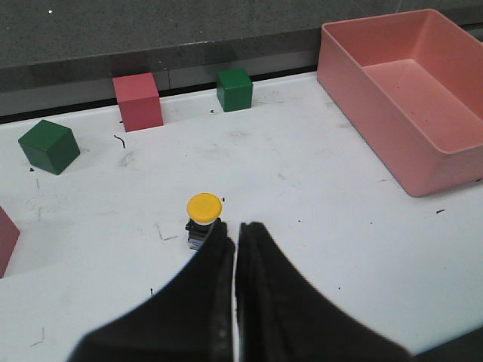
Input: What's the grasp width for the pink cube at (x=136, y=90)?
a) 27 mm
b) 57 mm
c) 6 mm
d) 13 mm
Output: b) 57 mm
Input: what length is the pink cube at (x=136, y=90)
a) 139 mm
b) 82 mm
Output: b) 82 mm
